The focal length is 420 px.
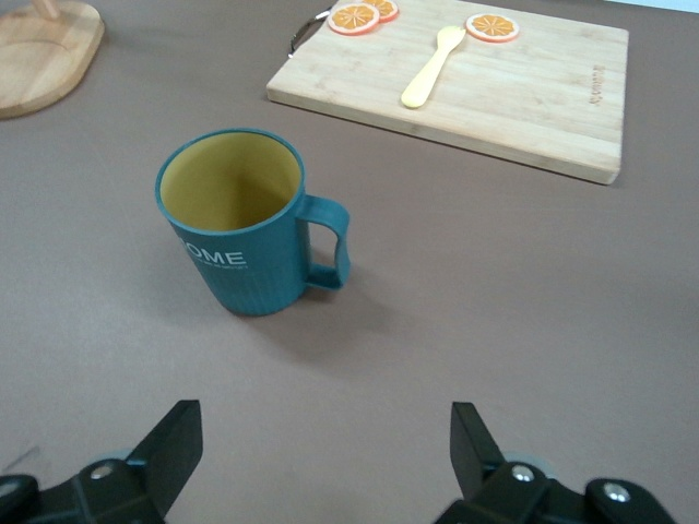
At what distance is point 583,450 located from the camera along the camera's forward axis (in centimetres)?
24.4

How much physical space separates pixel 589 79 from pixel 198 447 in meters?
0.468

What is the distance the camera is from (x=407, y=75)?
42.1 centimetres

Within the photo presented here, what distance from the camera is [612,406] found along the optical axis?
10.14 inches

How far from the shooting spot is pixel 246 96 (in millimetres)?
432

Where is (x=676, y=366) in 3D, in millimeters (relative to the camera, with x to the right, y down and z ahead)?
(209, 64, 271)

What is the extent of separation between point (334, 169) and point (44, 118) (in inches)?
11.74

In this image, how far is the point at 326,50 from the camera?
1.469ft

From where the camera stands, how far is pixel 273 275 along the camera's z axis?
0.257 metres

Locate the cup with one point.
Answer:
(235, 225)

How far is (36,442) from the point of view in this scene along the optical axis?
249 millimetres

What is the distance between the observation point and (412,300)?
0.300m

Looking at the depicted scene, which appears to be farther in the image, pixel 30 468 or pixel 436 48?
pixel 436 48

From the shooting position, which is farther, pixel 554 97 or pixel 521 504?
pixel 554 97

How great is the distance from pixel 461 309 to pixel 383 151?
0.553 ft

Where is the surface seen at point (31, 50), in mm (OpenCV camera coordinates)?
(-355, -238, 464)

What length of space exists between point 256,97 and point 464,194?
0.235m

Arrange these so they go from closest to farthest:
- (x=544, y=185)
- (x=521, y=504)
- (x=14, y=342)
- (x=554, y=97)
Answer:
(x=521, y=504) < (x=14, y=342) < (x=544, y=185) < (x=554, y=97)
